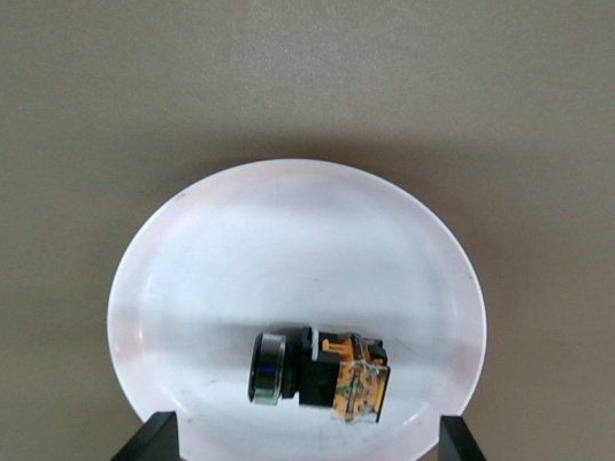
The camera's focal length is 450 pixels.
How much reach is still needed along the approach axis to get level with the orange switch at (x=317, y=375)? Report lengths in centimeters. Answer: 5 centimeters
